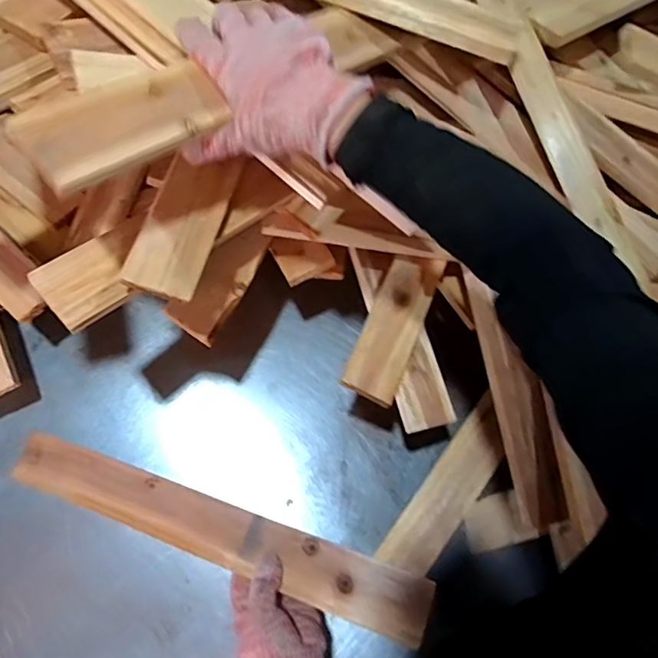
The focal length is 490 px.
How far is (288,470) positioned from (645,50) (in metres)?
0.69

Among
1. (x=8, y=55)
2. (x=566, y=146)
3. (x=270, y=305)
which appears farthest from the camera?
(x=270, y=305)

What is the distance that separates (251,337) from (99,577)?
1.096ft

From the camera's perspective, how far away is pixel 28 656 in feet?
1.71

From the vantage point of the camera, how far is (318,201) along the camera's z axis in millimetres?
431

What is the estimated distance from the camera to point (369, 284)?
1.898ft

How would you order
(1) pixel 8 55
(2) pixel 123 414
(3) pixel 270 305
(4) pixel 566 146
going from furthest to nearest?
(3) pixel 270 305 > (2) pixel 123 414 > (4) pixel 566 146 > (1) pixel 8 55

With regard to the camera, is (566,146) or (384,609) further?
(566,146)

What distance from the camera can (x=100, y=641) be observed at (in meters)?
0.54

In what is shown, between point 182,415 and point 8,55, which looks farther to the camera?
point 182,415

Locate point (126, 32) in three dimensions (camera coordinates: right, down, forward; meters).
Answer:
(-0.174, -0.255, 0.424)

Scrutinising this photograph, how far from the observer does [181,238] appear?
1.423 ft

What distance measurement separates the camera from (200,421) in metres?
0.64

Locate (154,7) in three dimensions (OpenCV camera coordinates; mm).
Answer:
(-151, -279, 427)

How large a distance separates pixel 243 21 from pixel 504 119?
316 millimetres

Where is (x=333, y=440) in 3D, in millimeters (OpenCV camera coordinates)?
(5, 144, 635)

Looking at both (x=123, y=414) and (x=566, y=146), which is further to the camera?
(x=123, y=414)

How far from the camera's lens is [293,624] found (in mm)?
460

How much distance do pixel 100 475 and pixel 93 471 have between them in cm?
1.0

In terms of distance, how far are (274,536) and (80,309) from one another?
0.29 meters

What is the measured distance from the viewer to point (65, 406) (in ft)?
2.07

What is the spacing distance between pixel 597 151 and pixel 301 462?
0.52 meters

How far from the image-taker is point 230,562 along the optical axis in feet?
1.63
